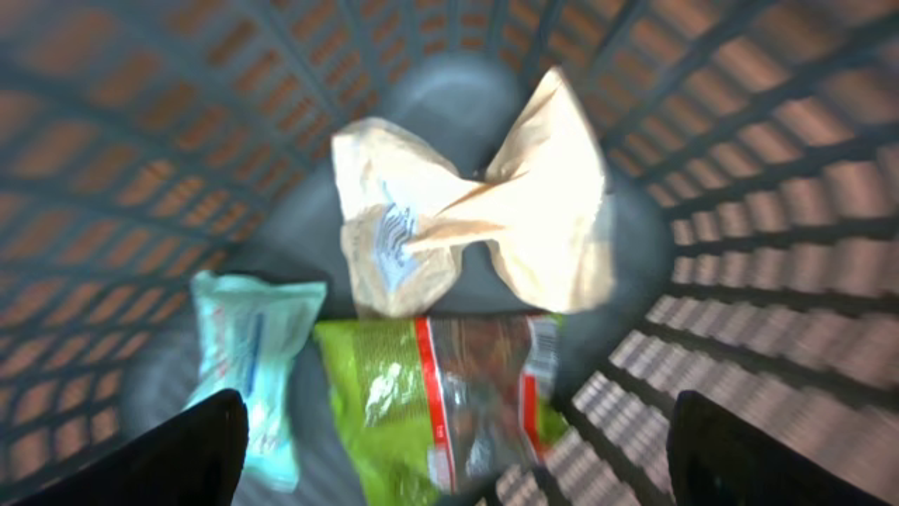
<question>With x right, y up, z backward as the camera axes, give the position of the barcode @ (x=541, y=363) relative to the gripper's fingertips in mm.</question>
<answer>(58, -34, -190)</answer>
